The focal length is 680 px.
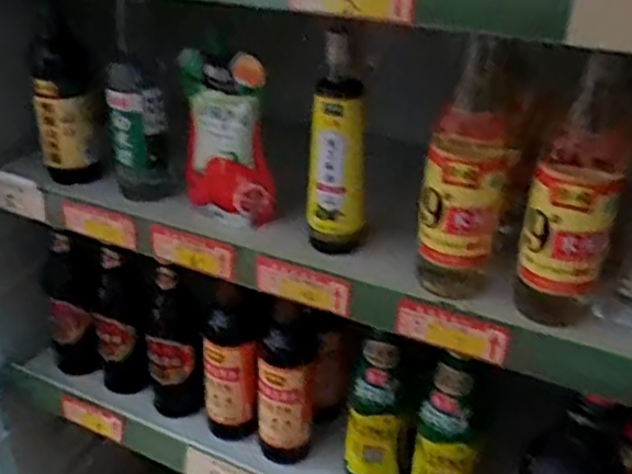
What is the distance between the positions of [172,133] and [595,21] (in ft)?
1.43

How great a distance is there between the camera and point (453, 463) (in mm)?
681

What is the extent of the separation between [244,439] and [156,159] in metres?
0.36

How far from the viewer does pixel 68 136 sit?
751 mm

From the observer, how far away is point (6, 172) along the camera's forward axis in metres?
0.77

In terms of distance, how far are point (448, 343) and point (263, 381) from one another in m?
0.27

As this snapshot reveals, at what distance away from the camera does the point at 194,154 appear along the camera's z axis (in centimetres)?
70.1

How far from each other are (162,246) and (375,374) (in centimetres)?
25.3

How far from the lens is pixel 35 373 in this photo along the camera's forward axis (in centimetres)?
92.2

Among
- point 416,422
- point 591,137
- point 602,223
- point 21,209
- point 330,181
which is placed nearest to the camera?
point 602,223

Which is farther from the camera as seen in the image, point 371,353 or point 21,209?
point 21,209

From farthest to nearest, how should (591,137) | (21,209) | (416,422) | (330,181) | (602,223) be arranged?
(21,209), (416,422), (330,181), (591,137), (602,223)

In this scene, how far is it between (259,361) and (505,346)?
30.3cm

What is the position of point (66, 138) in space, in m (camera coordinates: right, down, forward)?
(-0.278, -0.109, 0.754)

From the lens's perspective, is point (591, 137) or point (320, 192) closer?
point (591, 137)

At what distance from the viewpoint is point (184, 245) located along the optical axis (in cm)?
67.6

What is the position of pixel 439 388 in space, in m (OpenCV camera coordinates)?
(0.120, 0.148, 0.658)

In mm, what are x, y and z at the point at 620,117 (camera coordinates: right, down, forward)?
(233, -91, 517)

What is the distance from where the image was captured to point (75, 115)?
29.05 inches

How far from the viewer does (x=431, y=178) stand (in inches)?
22.03

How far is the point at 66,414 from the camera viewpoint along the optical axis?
87.3 centimetres

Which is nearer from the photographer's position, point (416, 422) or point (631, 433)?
point (631, 433)

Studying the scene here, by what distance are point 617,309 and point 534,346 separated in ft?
0.26
